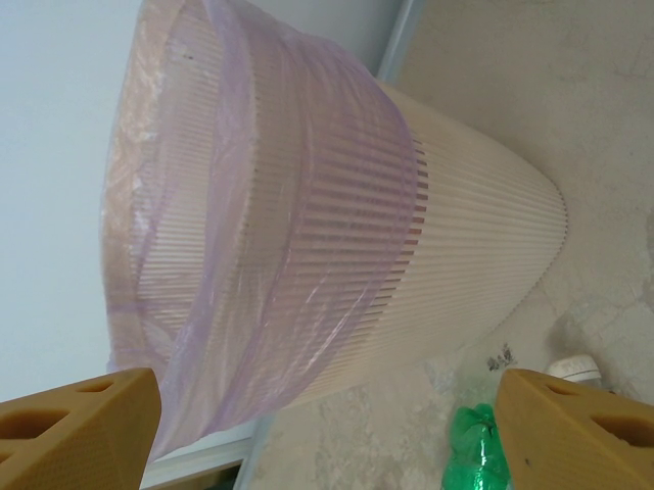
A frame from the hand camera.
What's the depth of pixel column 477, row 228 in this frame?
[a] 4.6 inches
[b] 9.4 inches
[b]

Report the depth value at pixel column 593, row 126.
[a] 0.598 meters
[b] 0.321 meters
[b]

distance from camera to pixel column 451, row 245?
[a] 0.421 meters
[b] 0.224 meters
[b]

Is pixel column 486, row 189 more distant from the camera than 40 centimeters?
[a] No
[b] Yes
[a]

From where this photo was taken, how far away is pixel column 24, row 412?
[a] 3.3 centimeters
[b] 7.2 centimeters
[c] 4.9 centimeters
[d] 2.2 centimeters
[b]

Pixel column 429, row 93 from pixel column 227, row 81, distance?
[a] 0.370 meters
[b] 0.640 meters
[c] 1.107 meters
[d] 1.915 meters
[a]

